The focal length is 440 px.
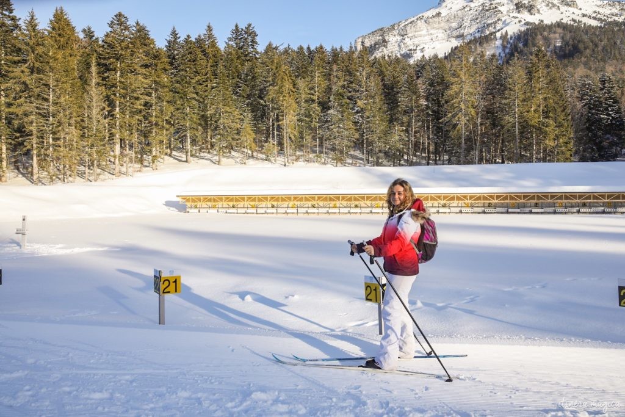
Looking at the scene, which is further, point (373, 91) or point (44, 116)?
point (373, 91)

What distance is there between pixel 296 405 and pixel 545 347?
2.69 metres

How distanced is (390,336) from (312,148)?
51.2 meters

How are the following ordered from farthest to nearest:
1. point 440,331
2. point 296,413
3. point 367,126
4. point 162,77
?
point 367,126, point 162,77, point 440,331, point 296,413

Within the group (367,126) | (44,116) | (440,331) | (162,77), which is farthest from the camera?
(367,126)

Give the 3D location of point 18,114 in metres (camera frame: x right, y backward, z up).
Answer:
(-20.32, -30.34, 6.48)

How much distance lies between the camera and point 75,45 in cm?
4369

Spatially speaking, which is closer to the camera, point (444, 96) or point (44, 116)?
point (44, 116)

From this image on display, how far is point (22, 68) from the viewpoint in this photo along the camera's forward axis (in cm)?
3000

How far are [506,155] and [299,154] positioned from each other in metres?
22.9

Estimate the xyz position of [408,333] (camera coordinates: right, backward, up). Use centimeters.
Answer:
(86, -397, -113)

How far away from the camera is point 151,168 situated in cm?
4050

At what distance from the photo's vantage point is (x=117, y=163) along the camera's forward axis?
3456 cm

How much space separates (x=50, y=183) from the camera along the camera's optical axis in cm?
3319

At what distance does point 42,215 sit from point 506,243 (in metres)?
21.5

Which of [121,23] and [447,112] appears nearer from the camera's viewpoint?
[121,23]

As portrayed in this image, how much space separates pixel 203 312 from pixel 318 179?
30.3 meters

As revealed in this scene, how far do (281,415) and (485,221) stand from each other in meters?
19.7

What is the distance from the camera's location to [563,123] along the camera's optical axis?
140ft

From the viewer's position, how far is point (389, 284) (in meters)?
3.74

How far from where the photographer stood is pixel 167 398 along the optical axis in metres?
2.99

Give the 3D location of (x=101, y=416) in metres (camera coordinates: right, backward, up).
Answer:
(-1.32, -2.75, -1.30)

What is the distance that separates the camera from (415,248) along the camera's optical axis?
3.60 metres
